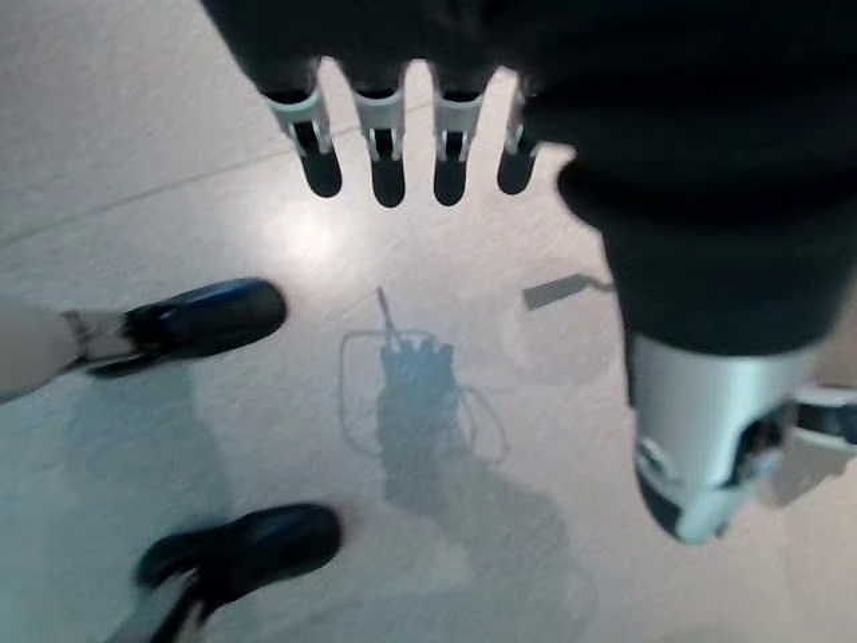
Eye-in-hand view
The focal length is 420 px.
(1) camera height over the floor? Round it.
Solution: about 47 cm
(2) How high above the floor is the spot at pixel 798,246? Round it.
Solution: about 41 cm
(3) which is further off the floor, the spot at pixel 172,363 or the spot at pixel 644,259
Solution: the spot at pixel 644,259
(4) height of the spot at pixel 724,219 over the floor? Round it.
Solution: about 40 cm
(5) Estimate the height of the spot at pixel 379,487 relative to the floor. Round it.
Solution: about 0 cm
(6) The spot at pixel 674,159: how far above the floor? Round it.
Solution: about 41 cm
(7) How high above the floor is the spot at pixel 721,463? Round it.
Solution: about 36 cm
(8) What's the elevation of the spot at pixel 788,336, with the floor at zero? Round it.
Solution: about 40 cm
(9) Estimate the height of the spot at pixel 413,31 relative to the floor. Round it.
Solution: about 41 cm
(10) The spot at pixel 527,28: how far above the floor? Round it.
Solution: about 42 cm
